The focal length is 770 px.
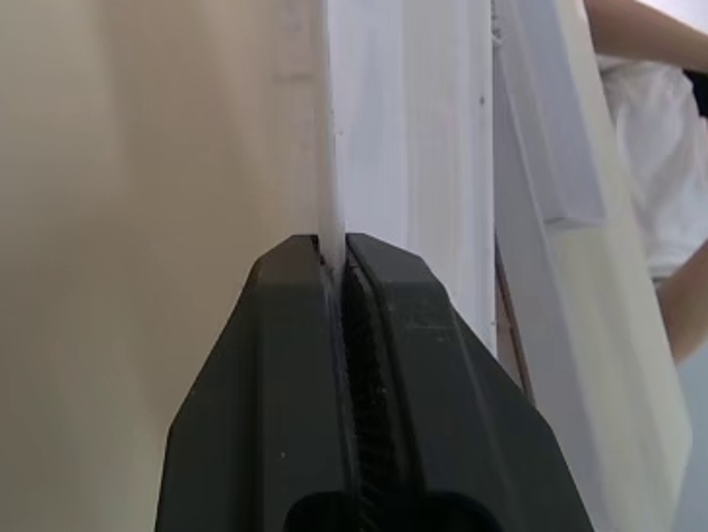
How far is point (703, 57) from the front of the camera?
1021 millimetres

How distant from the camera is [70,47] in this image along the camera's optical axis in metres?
0.113

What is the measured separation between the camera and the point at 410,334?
73 mm

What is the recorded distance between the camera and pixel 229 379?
7.0 centimetres

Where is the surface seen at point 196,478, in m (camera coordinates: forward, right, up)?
(0.063, -0.013, -0.017)

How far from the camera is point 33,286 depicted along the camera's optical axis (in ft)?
0.325

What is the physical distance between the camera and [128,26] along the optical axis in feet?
0.415

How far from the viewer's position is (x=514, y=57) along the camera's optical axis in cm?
33.6

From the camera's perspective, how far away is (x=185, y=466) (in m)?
0.064

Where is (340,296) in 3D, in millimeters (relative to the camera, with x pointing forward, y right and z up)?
(89, -2, -3)

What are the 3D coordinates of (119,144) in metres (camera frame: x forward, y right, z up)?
(0.119, -0.038, 0.019)

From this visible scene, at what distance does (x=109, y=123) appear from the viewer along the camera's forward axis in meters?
0.118
